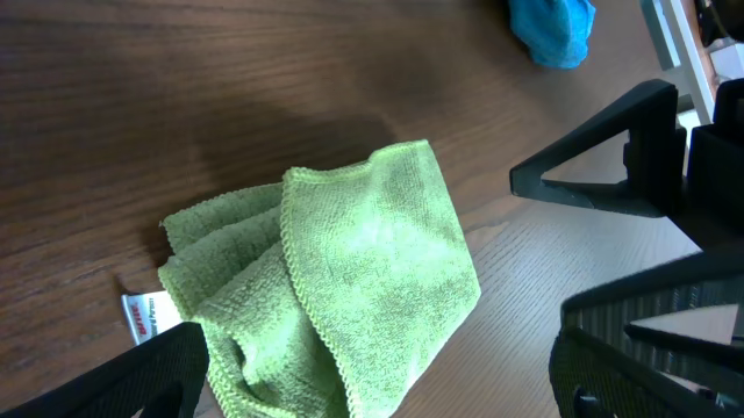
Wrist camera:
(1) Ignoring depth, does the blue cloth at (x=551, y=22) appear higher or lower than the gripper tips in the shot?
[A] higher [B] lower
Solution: A
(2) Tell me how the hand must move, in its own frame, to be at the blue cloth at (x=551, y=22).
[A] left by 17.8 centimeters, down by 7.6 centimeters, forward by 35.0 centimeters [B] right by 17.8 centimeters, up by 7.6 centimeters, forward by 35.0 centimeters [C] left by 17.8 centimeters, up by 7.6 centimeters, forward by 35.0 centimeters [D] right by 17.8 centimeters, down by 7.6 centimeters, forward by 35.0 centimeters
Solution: B
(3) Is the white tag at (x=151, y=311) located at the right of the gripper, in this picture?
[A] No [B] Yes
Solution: A
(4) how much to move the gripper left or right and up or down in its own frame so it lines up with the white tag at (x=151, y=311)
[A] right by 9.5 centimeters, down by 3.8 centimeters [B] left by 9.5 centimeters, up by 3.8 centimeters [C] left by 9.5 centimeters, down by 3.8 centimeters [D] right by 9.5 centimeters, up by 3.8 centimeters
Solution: C
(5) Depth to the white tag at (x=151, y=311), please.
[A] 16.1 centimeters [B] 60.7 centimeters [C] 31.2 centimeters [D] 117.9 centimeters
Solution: A
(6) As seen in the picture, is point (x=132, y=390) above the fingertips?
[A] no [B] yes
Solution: A
